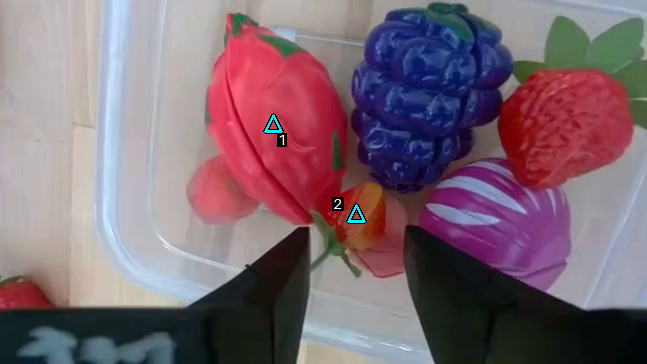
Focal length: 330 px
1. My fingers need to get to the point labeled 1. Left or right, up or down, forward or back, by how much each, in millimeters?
27 millimeters left, 38 millimeters up and 7 millimeters forward, relative to the hand.
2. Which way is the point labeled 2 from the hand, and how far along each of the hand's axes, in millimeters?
0 millimeters left, 9 millimeters up and 1 millimeter forward.
